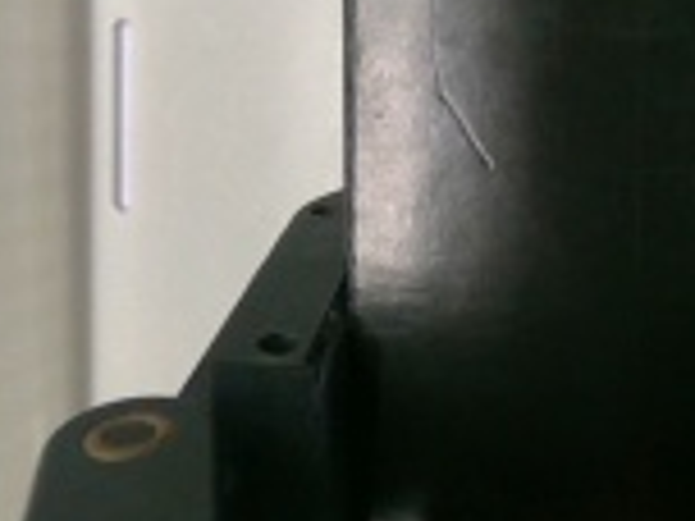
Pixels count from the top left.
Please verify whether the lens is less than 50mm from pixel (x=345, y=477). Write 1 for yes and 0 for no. 0
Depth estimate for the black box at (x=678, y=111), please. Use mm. 71
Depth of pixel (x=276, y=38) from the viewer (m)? 0.177
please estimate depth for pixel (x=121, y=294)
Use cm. 19.9
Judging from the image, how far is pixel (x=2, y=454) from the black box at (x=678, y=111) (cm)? 16.0
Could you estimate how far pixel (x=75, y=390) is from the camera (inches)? 8.1
